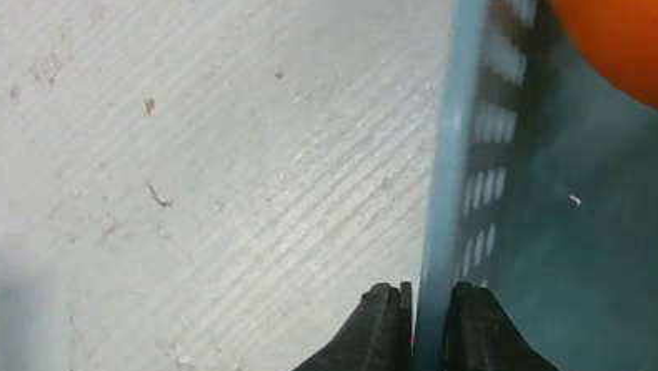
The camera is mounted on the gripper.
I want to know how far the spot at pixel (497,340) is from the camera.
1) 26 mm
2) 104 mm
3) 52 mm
2
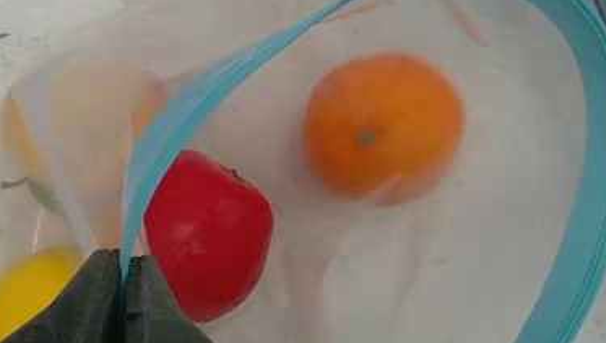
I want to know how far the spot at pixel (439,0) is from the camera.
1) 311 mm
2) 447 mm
2
